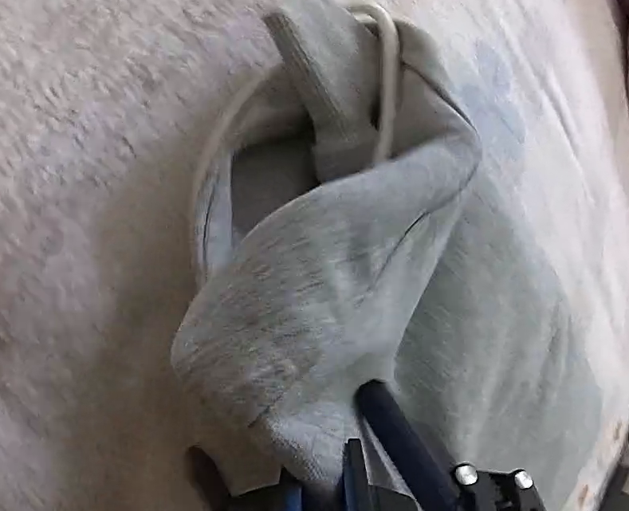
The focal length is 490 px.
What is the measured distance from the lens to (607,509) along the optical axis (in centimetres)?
58.0

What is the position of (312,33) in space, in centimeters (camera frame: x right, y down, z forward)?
(-0.1, -8.1, 16.5)

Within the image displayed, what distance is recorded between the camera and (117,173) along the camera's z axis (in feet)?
0.555

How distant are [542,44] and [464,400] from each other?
0.341 metres

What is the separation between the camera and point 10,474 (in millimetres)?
143

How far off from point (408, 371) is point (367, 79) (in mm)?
121

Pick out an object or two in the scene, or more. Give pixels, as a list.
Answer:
- grey sweatshirt [322,288]

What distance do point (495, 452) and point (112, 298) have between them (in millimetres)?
221

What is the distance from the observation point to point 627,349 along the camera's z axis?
60.2cm

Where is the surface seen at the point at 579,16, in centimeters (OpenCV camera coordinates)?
(29.3, -28.5, 44.9)

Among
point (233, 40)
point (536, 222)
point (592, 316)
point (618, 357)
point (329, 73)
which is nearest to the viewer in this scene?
point (329, 73)

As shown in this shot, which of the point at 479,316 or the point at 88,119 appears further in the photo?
the point at 479,316

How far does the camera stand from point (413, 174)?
0.147 m

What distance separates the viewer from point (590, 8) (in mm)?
477

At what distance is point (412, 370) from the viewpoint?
0.669 feet

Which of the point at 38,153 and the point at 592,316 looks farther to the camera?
the point at 592,316

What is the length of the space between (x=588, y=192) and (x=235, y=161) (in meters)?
0.427

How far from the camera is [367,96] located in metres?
0.170
